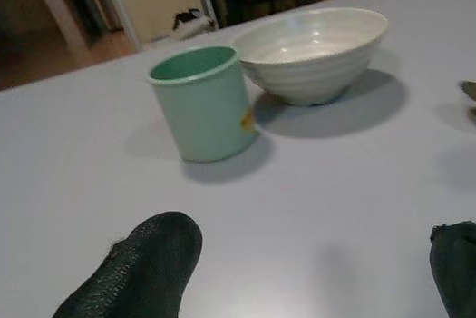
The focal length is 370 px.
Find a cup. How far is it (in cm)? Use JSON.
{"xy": [202, 102], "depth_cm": 28.4}
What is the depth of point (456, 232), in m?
0.09
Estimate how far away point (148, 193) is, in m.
0.31
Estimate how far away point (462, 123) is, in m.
0.32
